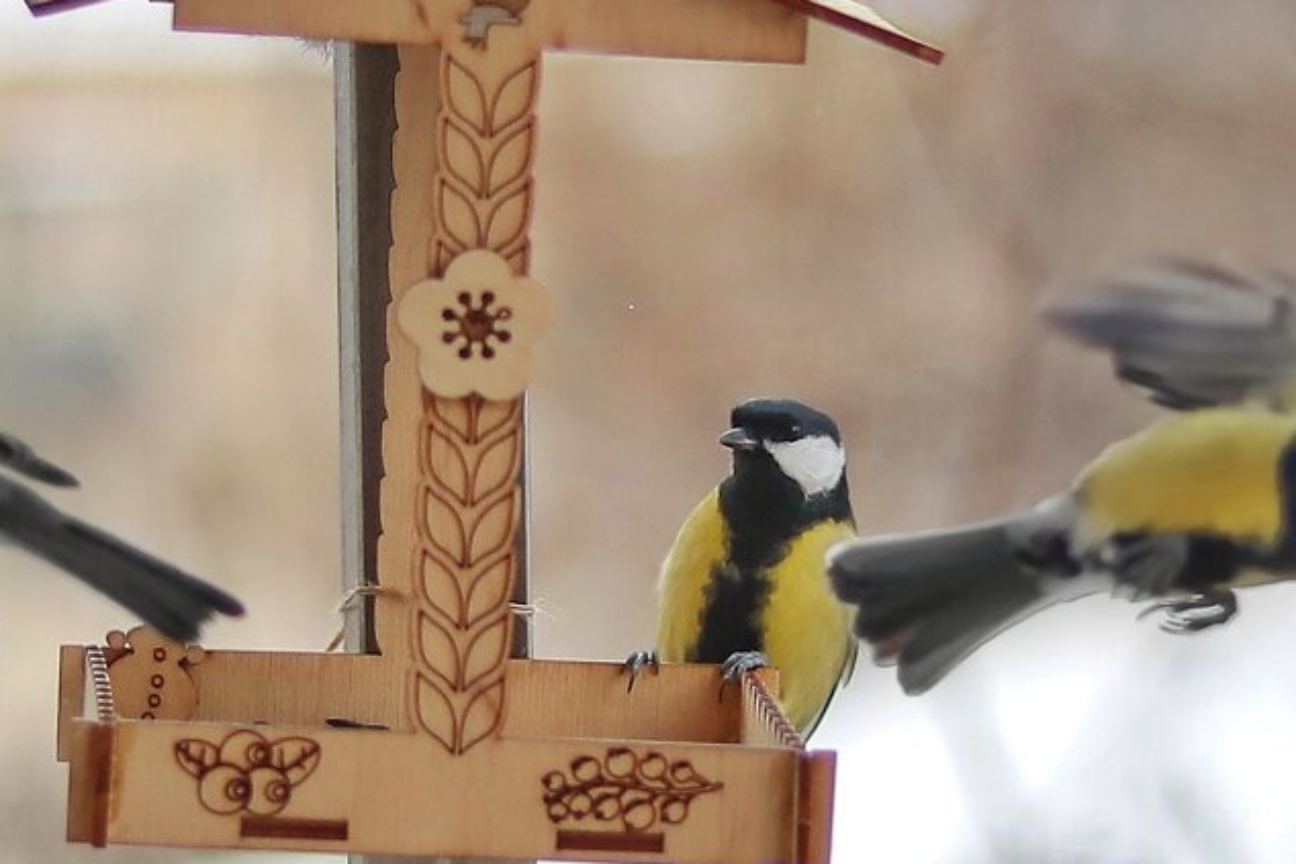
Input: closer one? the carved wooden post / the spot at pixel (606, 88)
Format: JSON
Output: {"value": "carved wooden post"}
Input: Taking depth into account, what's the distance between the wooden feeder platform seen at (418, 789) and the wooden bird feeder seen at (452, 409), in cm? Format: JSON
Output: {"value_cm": 7.9}
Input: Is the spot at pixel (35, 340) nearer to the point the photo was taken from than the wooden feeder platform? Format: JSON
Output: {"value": false}
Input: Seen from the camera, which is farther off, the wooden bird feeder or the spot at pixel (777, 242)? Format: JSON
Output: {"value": "spot at pixel (777, 242)"}
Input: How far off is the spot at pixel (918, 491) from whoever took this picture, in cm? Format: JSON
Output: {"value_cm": 86.3}
